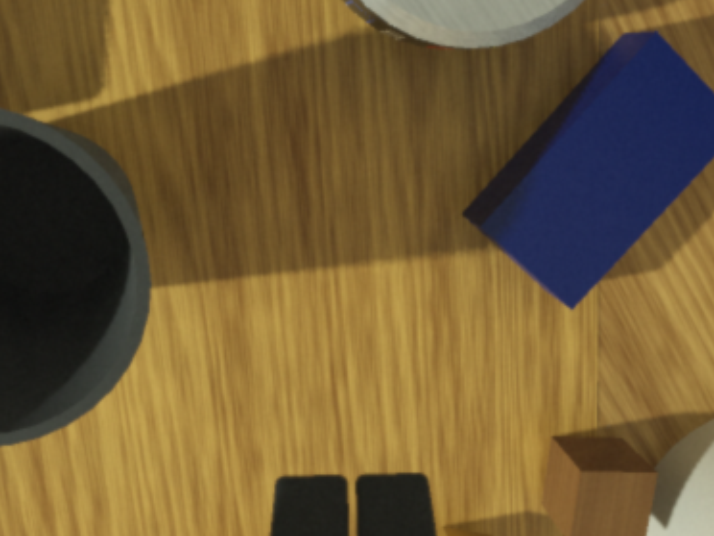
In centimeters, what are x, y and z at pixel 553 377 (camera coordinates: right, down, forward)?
(6.5, 3.6, 28.3)

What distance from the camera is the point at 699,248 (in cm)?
28.0

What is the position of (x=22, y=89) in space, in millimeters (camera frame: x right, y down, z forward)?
(-95, -51, 237)

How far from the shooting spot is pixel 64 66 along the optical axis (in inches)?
9.35

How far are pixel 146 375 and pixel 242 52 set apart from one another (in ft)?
0.338

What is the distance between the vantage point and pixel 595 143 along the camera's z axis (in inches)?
9.58

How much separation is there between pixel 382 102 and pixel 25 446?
154 millimetres

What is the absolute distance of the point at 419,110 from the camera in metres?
0.255

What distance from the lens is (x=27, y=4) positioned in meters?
0.232

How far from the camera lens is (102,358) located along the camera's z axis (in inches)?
7.51

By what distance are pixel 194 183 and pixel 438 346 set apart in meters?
0.093

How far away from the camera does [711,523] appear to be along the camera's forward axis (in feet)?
0.862

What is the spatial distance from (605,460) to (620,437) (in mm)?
22

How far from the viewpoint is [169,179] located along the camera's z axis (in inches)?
9.82
